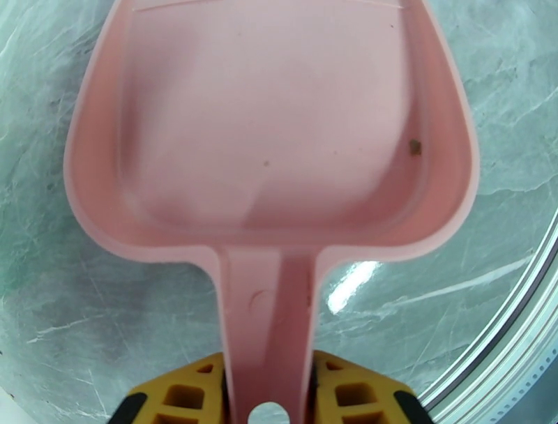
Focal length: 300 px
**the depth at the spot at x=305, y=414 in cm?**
6.6 centimeters

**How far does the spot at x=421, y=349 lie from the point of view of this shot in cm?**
15.1 centimeters

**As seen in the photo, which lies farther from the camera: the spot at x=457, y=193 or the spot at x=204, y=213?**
the spot at x=204, y=213

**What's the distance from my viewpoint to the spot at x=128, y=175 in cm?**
10.4 centimeters

